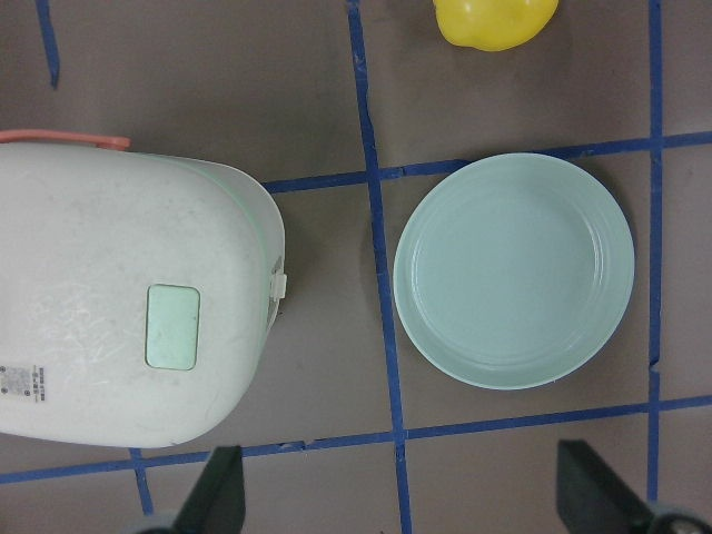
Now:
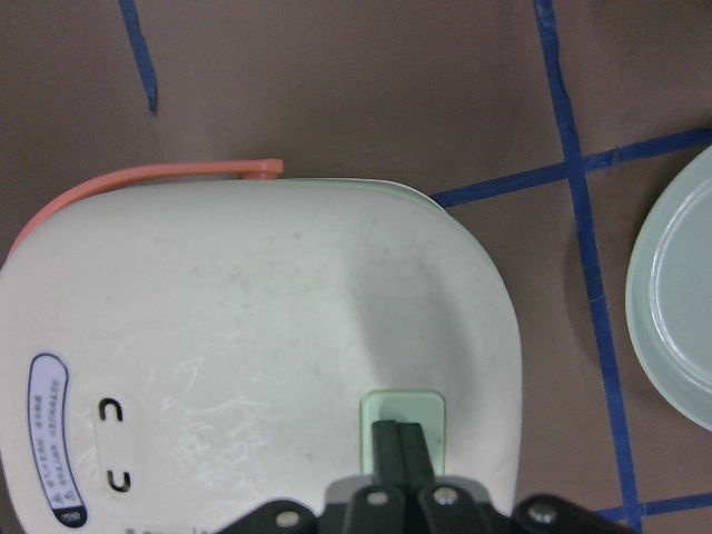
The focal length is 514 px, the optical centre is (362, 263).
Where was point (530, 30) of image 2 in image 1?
[348, 72]
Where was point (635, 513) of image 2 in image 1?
[401, 437]
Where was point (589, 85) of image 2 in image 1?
[386, 117]
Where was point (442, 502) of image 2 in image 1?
on the gripper
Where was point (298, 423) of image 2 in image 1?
[107, 300]
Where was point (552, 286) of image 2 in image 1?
[351, 260]
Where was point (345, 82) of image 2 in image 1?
[210, 88]
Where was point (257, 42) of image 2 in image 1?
[144, 47]
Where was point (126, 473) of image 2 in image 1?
out of view
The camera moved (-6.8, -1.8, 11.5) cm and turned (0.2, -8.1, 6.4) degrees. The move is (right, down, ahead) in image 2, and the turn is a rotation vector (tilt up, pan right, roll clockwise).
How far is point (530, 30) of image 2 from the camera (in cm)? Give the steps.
Same point in image 1: (348, 72)
Lens distortion: small
Without the rotation = (348, 72) rotated by (-0.2, 8.1, -6.4) degrees = (399, 72)
Parallax in x = 399 − 530 = -131 px
Pixels from centre = 399 − 362 = 37 px
Depth = (focal length × move right − pixels from centre × move ahead) / parallax = (514 × (-6.8) − 37 × 11.5) / (-131) = (-3495.2 − 425.5) / (-131) = -3920.7 / (-131) = 29.9 cm
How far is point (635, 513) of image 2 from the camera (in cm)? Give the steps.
Same point in image 1: (401, 437)
Lens distortion: small
Without the rotation = (401, 437) rotated by (-0.2, 8.1, -6.4) degrees = (495, 433)
Parallax in x = 495 − 635 = -140 px
Pixels from centre = 495 − 362 = 133 px
Depth = (focal length × move right − pixels from centre × move ahead) / parallax = (514 × (-6.8) − 133 × 11.5) / (-140) = (-3495.2 − 1529.5) / (-140) = -5024.7 / (-140) = 35.9 cm
